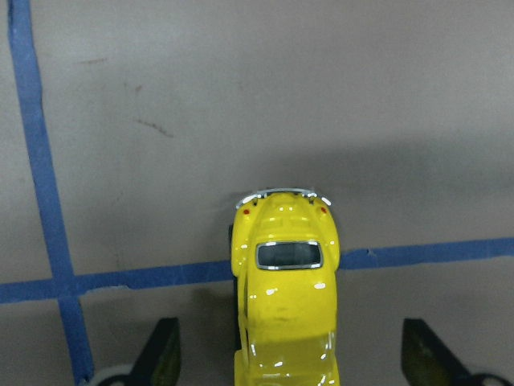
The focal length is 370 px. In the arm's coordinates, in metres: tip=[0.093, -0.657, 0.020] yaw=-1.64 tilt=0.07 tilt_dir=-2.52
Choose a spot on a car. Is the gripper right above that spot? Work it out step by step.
Car: pixel (284, 251)
Where the gripper would land: (287, 327)
Error right in the image: about -0.002 m
Error up in the image: about 0.036 m
Image right, in the arm's axes = (cos(yaw), sin(yaw)) = (cos(-1.64), sin(-1.64)) = (-0.069, -0.998)
Image up, in the arm's axes = (-sin(yaw), cos(yaw)) = (0.998, -0.069)
Move = error right * image right + error up * image up = -0.002 * (-0.069, -0.998) + 0.036 * (0.998, -0.069) = (0.036, 0.000) m
Target = tip + move = (0.093, -0.657) + (0.036, 0.000) = (0.129, -0.657) m
Length of the move = sqrt(0.036^2 + 0.000^2) = 0.036 m
Lined up (within 0.02 m)? 0.036 >= 0.02, so no
